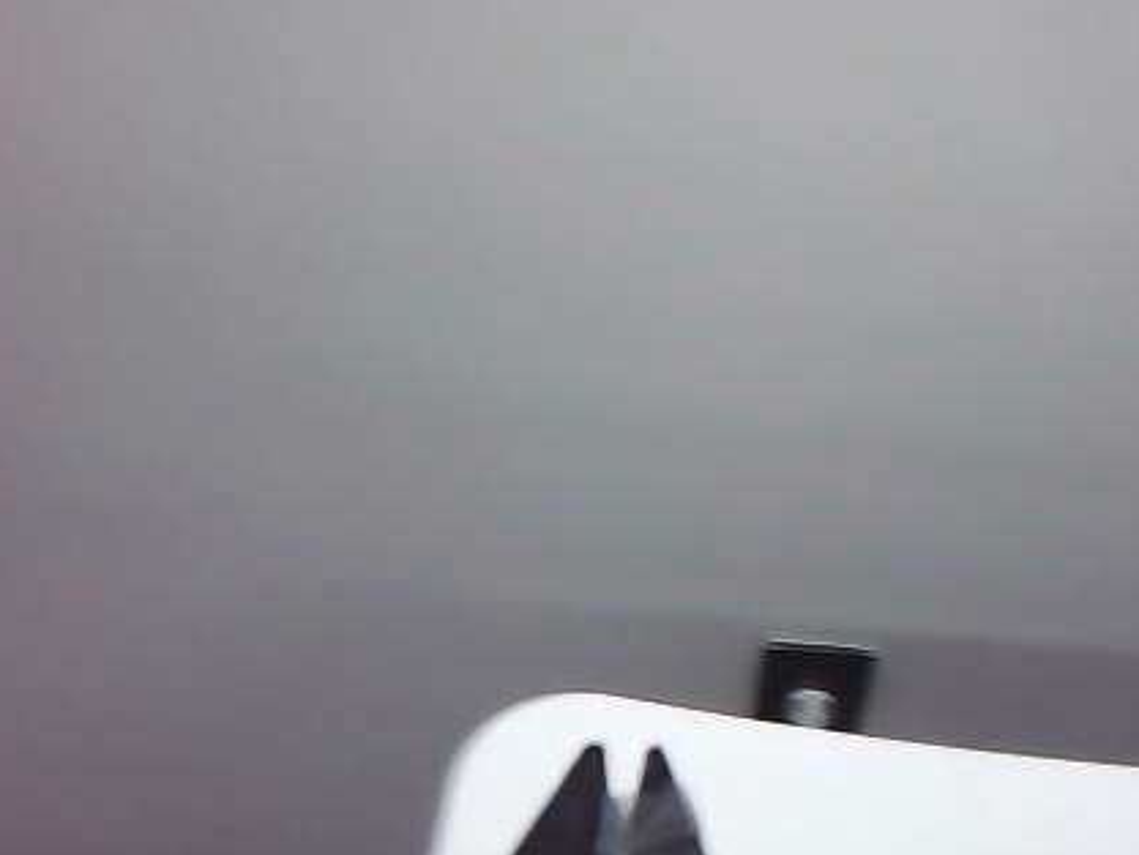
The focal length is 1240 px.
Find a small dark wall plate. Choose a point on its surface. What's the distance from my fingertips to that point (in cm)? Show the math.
Where the fingertips would meet: at (617, 795), depth: about 9.5 cm
Small dark wall plate: at (815, 684), depth: about 96.7 cm
Ahead = object depth - fingertip depth = 96.7 - 9.5 = 87.2 cm
Right of the fingertips: about 6.9 cm
Down from the fingertips: about 26.3 cm
Straight-line distance = sqrt(ahead^2 + right^2 + down^2) = sqrt(87.2^2 + 6.9^2 + 26.3^2) = 91.3 cm
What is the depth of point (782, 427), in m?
0.86
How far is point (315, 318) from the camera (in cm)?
82.1
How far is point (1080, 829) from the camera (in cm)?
49.2
